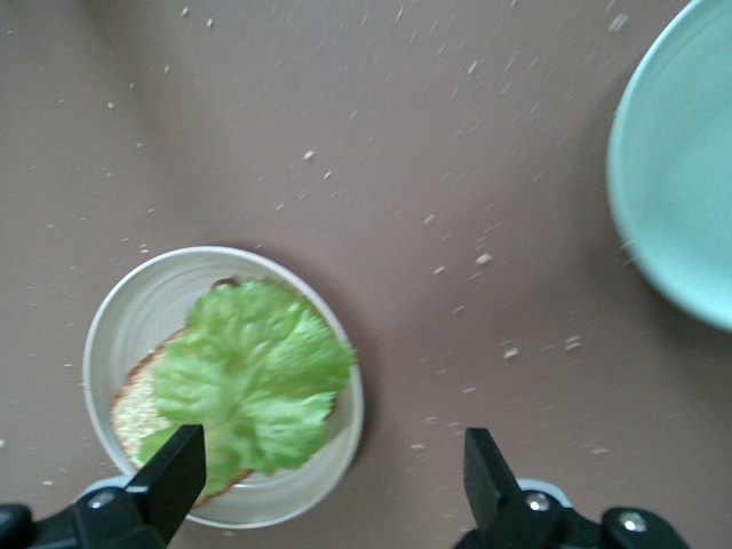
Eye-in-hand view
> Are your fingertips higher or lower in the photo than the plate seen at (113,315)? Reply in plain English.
The fingertips are lower in the photo.
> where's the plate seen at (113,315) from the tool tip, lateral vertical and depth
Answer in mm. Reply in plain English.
The gripper-frame move from the fingertips to the plate seen at (113,315) is 165 millimetres to the left, 16 millimetres up and 146 millimetres forward.
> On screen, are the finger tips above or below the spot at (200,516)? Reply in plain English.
In the picture, the finger tips are above the spot at (200,516).
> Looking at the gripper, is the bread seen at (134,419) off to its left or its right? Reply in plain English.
The lateral correction needed for the bread seen at (134,419) is to the left.
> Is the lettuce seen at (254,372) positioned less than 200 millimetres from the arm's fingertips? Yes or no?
Yes
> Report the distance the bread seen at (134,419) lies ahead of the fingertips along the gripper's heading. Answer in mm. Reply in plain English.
Looking down the gripper's axis, the fingertips are behind the bread seen at (134,419) by 143 millimetres.
